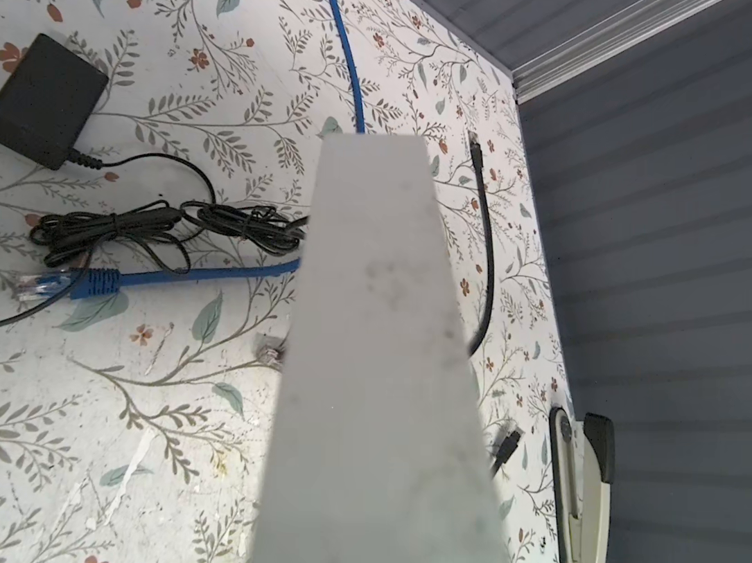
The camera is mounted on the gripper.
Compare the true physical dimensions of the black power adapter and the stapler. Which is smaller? The black power adapter
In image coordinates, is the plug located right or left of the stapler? Left
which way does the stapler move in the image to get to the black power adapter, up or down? Up
